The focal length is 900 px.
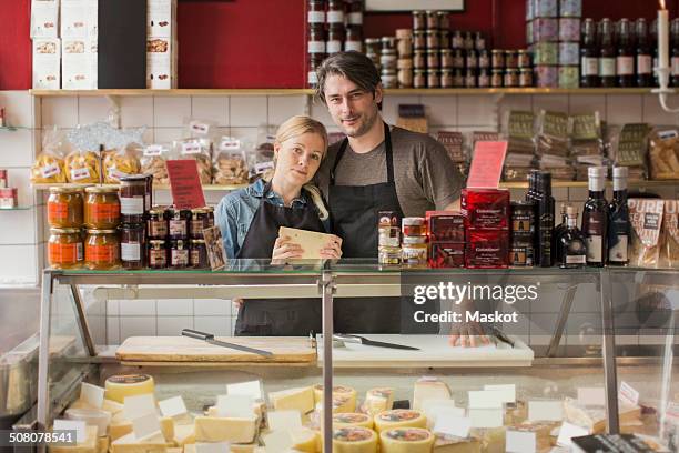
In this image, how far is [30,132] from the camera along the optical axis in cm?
514

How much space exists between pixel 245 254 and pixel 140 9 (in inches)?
91.5

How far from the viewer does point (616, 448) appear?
2115 mm

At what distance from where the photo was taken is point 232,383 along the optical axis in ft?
8.47

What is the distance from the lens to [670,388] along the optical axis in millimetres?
2539

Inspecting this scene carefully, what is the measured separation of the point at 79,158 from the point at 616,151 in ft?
9.65

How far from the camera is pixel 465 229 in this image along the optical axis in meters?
2.41

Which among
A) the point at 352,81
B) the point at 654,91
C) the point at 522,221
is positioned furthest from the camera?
the point at 654,91

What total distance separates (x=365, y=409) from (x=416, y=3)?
3135 mm

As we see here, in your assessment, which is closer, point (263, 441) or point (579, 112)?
point (263, 441)

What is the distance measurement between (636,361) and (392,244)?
76 centimetres

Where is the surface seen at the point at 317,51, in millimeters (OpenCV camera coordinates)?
(-117, -947, 4898)

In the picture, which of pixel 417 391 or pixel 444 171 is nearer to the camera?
pixel 417 391

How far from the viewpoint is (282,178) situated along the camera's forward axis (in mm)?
3184

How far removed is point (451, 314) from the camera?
2.43m

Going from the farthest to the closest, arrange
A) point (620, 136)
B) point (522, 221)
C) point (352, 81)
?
1. point (620, 136)
2. point (352, 81)
3. point (522, 221)

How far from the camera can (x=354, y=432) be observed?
2.46 m

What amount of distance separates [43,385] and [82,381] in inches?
7.5

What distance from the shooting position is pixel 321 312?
251cm

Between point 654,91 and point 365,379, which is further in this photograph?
point 654,91

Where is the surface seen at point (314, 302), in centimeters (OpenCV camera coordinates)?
(-7, 22, 256)

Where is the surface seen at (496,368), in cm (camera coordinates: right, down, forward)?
(44, 40, 255)

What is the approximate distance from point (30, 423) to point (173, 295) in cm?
50
